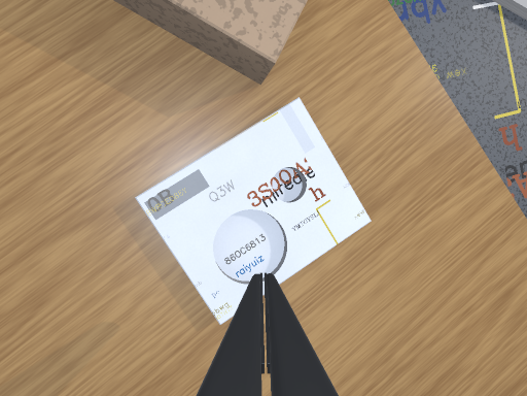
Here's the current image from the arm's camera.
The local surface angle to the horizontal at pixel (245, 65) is 90 degrees.
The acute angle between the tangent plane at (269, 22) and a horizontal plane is 0 degrees.
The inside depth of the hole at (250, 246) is 0.5 cm.
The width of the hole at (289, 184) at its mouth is 1.6 cm.
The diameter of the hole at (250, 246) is 3.3 cm.
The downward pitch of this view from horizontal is 79 degrees.
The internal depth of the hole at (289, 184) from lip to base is 0.7 cm.
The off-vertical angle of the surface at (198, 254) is 90 degrees.
